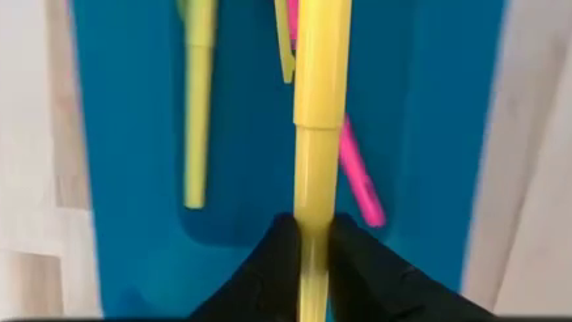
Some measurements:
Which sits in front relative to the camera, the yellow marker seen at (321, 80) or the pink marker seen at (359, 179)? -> It's the yellow marker.
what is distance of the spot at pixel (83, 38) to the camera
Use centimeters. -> Around 19 centimeters.
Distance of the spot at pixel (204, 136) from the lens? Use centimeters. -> Its depth is about 19 centimeters.
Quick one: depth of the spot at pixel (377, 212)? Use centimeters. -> 20 centimeters, roughly.
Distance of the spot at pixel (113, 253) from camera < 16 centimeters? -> No.
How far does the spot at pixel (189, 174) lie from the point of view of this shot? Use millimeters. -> Roughly 196 millimeters from the viewpoint.
